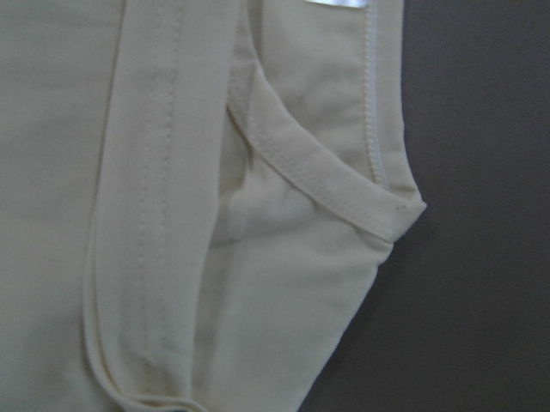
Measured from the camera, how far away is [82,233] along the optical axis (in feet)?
0.422

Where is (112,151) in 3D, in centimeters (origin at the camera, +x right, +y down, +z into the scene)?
(-5.3, -1.7, 12.9)

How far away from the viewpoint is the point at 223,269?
0.140 metres

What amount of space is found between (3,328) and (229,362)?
0.238ft

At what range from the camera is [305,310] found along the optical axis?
0.485 feet

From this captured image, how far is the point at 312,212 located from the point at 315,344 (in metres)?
0.050

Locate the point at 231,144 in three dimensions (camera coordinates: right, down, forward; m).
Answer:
(-0.016, -0.021, 0.141)

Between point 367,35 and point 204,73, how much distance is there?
65 mm

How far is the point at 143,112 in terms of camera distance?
0.430 feet

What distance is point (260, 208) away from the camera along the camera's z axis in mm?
143

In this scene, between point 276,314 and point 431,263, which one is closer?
point 276,314

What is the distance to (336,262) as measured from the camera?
15.0 cm

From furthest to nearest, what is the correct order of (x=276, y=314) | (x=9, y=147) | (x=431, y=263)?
(x=431, y=263)
(x=276, y=314)
(x=9, y=147)

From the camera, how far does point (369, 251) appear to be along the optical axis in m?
0.153

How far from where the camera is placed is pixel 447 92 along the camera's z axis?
0.542 feet

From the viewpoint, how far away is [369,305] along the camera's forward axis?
0.521 ft

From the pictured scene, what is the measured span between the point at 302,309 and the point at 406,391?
0.197 ft

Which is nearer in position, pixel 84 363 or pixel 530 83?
pixel 84 363

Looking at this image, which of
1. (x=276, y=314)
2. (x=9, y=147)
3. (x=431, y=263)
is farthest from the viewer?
(x=431, y=263)

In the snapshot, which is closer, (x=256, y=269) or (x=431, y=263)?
(x=256, y=269)

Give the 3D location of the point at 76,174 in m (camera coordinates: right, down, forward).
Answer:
(-0.064, -0.010, 0.129)

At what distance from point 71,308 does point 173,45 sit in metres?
0.093

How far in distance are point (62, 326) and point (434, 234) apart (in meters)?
0.142
